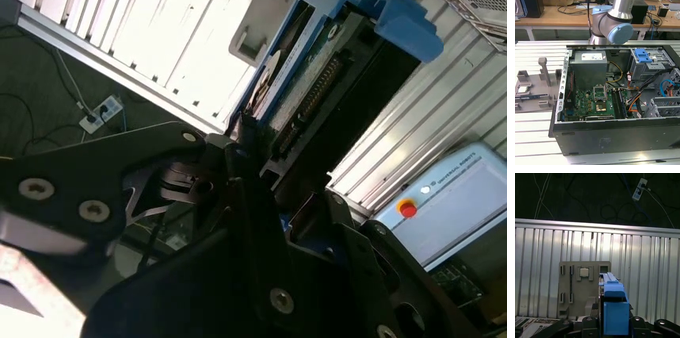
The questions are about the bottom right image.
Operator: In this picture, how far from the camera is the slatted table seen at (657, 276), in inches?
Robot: Estimated at 21.5 inches.
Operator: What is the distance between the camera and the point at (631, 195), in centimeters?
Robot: It's 140.3 centimeters away.
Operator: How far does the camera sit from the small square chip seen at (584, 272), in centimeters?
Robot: 53.3 centimeters or so.
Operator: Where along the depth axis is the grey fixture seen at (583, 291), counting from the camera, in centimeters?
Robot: I'd say 54.2 centimeters.
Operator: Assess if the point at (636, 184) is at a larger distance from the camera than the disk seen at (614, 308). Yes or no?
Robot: Yes.
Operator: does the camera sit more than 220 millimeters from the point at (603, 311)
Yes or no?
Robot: No.
